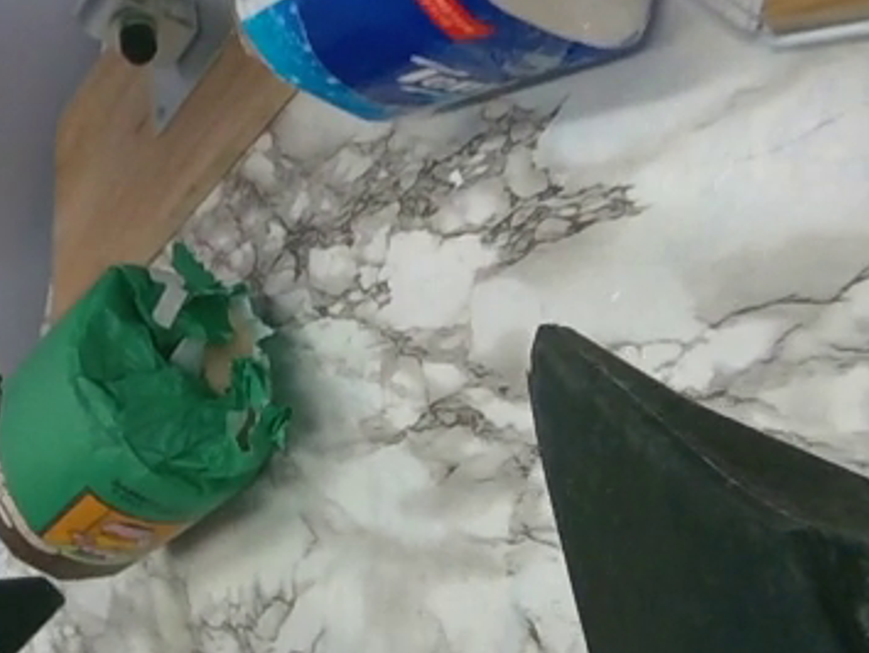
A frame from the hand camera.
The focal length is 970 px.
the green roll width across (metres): 0.11
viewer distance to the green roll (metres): 0.40
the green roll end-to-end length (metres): 0.16
